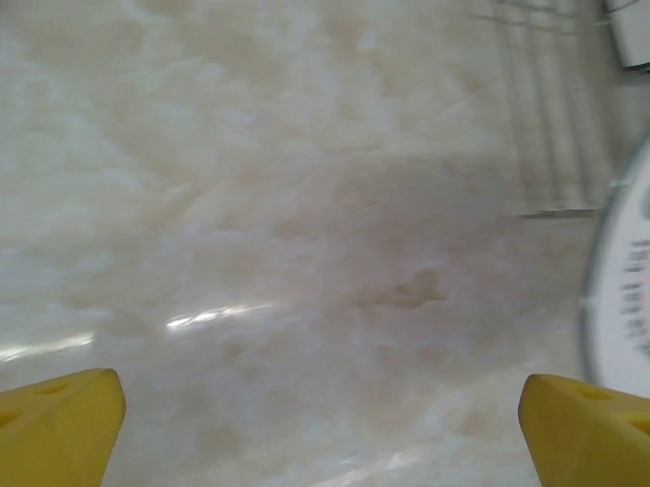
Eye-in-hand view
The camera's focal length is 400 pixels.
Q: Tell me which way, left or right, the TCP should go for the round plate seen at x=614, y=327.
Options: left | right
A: right
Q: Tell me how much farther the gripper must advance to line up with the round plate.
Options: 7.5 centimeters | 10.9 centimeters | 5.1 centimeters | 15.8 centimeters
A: 5.1 centimeters
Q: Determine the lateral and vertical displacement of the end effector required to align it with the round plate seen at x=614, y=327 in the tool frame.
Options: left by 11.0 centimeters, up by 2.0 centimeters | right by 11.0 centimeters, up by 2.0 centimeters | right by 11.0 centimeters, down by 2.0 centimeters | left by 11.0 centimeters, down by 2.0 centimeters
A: right by 11.0 centimeters, down by 2.0 centimeters
